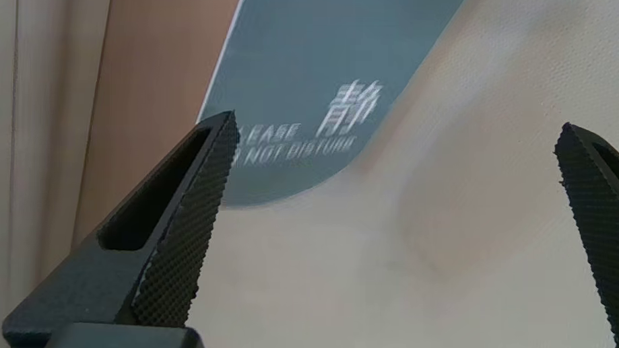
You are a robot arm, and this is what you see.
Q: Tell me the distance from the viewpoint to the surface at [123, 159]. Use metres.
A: About 0.605m
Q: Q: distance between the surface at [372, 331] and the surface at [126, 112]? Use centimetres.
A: About 44.8cm
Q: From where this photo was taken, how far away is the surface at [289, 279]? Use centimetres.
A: About 29.2cm
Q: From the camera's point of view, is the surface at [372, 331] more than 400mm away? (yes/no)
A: No
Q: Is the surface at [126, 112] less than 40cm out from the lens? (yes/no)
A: No
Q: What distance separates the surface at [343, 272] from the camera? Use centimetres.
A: About 25.3cm
